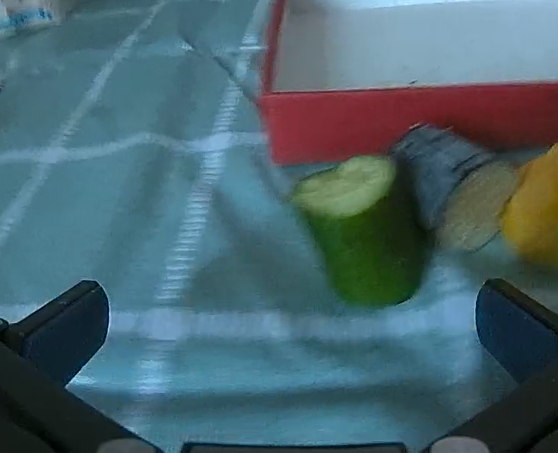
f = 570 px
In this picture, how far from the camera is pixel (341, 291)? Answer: 17.7 cm.
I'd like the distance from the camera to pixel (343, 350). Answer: 16.4 cm.
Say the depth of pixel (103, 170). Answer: 25.2 cm.
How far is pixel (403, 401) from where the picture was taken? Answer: 14.8 cm.
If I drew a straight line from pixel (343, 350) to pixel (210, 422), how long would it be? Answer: 4.4 cm.
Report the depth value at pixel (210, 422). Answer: 14.9 cm.
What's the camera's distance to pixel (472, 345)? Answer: 15.8 cm.
